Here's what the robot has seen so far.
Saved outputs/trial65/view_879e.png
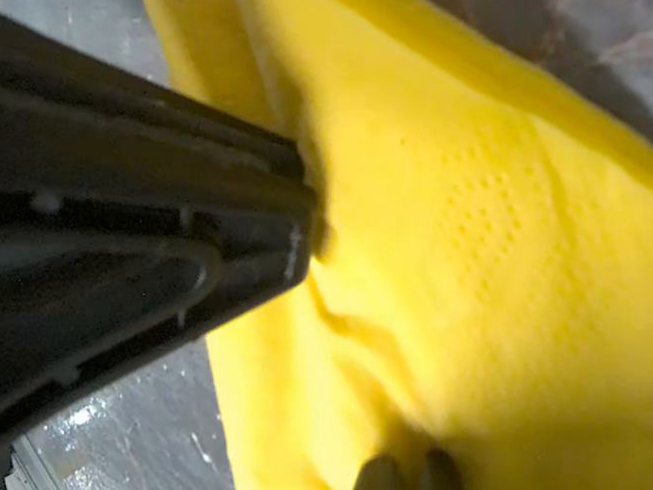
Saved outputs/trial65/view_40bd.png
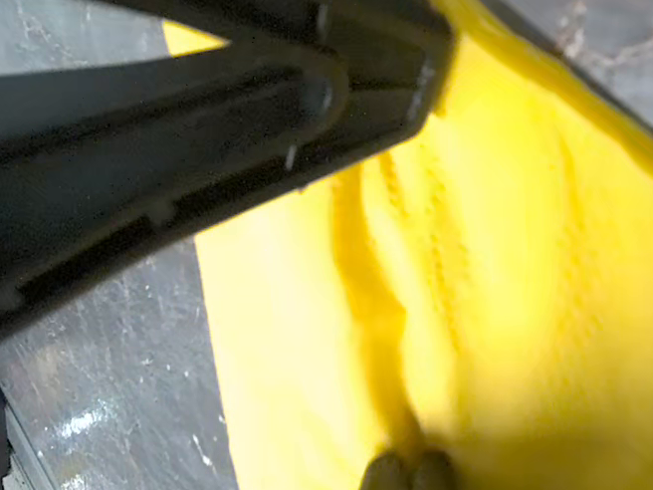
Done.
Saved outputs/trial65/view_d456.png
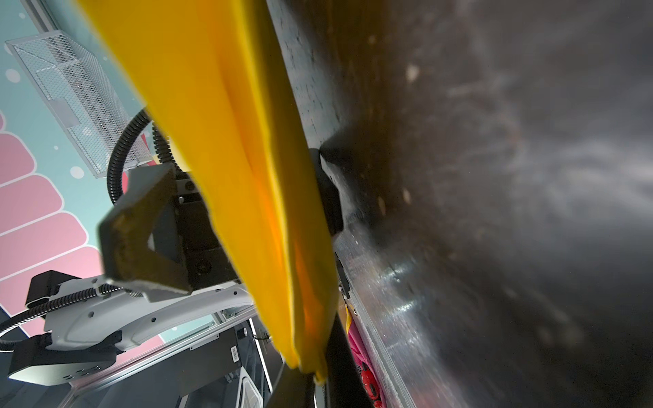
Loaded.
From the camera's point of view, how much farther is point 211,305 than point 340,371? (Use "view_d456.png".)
275 mm
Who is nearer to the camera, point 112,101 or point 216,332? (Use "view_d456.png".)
point 112,101
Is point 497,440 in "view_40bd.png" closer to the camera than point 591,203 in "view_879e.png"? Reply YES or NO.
NO
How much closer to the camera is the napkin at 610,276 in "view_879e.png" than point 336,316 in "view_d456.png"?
21 mm
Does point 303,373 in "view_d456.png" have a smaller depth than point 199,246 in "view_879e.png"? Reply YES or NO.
YES
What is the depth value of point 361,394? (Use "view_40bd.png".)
99 mm
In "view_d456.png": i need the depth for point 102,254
70 mm
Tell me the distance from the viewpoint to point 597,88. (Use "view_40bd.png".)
65 mm
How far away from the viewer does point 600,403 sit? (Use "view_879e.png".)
71 mm
